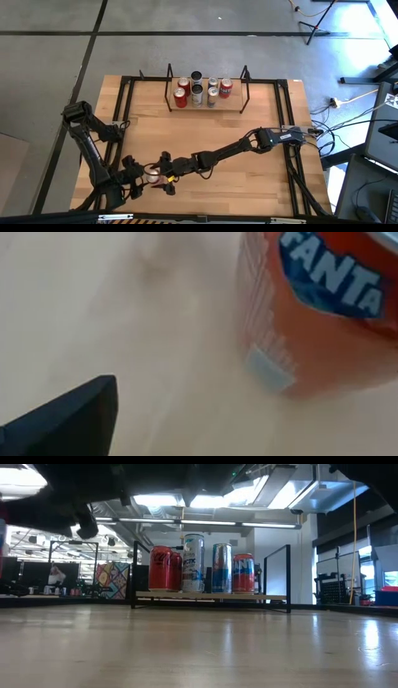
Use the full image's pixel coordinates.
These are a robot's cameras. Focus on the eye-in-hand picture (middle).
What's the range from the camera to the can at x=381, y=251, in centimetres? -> 6.6 centimeters
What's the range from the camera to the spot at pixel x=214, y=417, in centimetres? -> 17.5 centimeters
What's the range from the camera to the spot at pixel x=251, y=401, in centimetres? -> 17.5 centimeters
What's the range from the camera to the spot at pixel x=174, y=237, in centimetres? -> 19.0 centimeters
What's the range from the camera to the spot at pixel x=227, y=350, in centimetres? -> 17.9 centimeters
